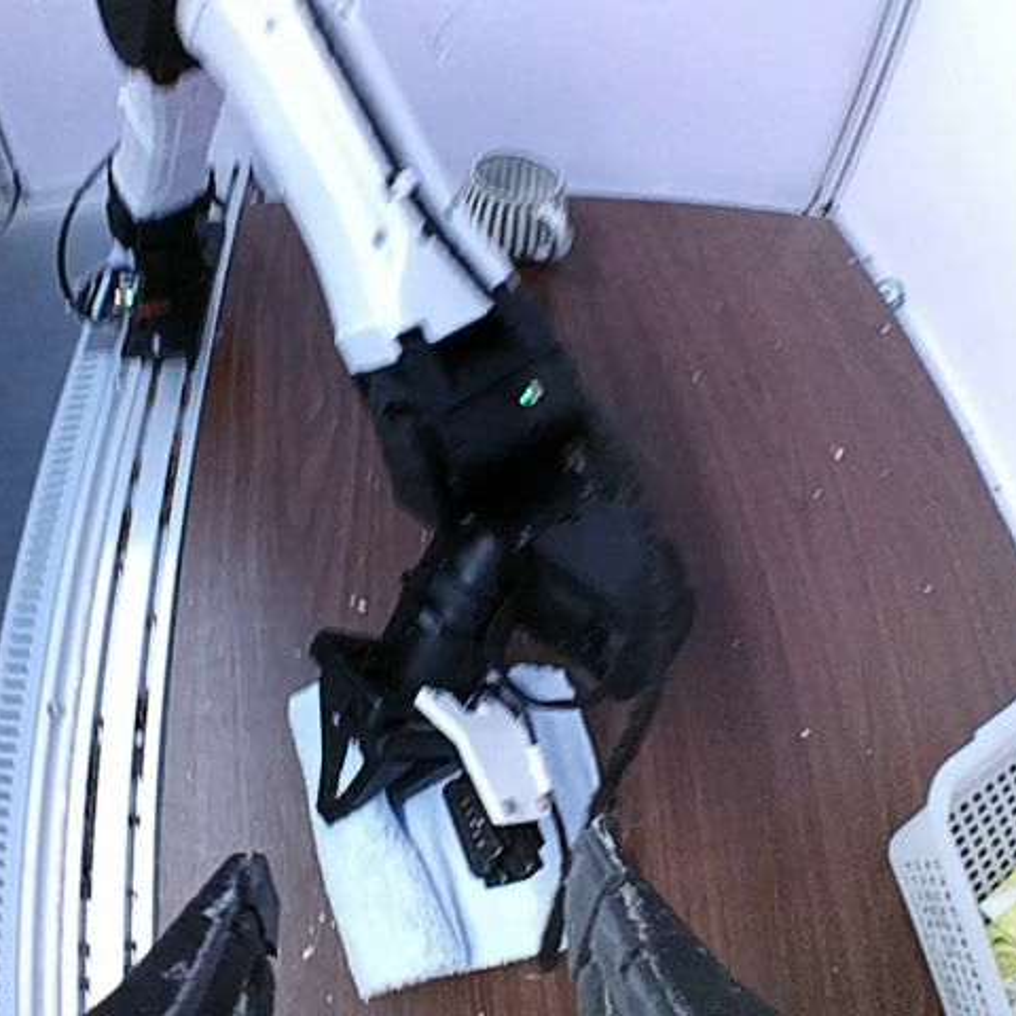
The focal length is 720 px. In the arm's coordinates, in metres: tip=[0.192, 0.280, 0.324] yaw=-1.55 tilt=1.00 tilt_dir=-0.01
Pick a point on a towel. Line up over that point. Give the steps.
Towel: at (418, 919)
Spot straight below the gripper: (400, 915)
Offset right in the picture ≈ 0.009 m
Offset up in the picture ≈ -0.002 m
Picture right, in the arm's axes = (cos(yaw), sin(yaw)) = (cos(-1.55), sin(-1.55)) = (0.021, -1.000)
Picture up, in the arm's axes = (-sin(yaw), cos(yaw)) = (1.000, 0.021)
Move = offset right × picture right + offset up × picture up = 0.009 × (0.021, -1.000) + (-0.002) × (1.000, 0.021) = (-0.002, -0.009) m
Target = tip + move = (0.192, 0.280) + (-0.002, -0.009) = (0.190, 0.271) m
Length of the move = √((-0.002)² + (-0.009)²) = 0.009 m
Lined up before moving (within 0.02 m)? 0.009 < 0.02, so yes
